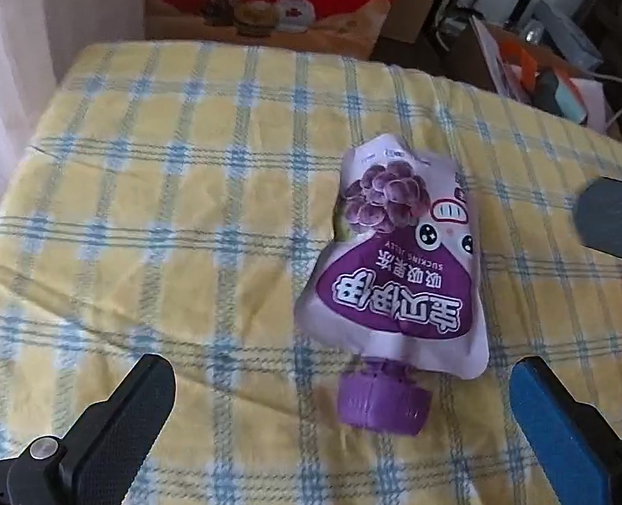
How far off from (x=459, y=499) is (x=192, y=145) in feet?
0.627

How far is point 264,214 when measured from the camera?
0.588ft

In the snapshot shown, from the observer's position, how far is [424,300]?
151 mm

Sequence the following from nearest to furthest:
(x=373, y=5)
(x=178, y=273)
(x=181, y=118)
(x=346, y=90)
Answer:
(x=178, y=273) < (x=181, y=118) < (x=346, y=90) < (x=373, y=5)

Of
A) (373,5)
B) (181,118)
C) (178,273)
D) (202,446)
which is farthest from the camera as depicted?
(373,5)

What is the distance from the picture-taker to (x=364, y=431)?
0.465 ft

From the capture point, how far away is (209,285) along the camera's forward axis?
0.520 ft

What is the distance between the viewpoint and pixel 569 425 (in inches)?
2.87

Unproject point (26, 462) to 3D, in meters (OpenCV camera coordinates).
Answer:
(-0.056, 0.041, 0.061)

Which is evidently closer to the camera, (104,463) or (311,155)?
(104,463)

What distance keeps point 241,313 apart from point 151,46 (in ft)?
0.578

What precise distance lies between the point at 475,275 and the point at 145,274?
0.130m

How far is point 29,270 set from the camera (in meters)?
0.145

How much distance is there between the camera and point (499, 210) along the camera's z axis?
20.9 cm

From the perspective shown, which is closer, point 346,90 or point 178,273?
point 178,273

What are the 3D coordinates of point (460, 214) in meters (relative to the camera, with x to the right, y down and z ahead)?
(0.061, -0.016, 0.165)

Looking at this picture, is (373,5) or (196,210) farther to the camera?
(373,5)

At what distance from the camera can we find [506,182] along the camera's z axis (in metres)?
0.222

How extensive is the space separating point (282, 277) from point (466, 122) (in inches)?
6.14

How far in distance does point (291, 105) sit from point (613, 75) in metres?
0.848

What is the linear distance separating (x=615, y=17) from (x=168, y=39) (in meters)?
0.977

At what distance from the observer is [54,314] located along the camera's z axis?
13.9 centimetres

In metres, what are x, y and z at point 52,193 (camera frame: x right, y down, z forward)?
(-0.118, -0.025, 0.164)
